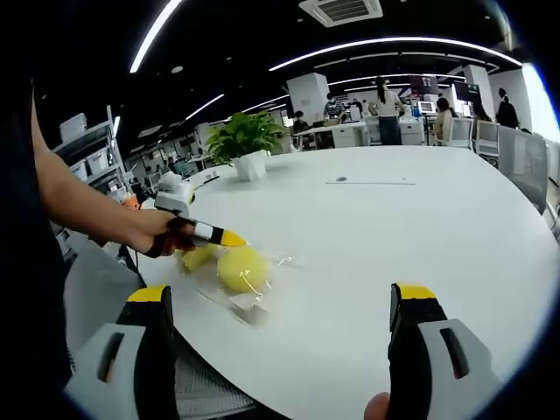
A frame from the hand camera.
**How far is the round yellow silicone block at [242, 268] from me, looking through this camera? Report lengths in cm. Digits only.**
26.0

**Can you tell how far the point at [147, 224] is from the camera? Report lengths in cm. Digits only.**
24.9

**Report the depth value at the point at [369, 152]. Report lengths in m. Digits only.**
0.841

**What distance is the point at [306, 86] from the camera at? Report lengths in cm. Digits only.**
480.1

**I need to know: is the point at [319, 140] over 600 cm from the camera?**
no

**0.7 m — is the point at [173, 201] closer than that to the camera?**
yes

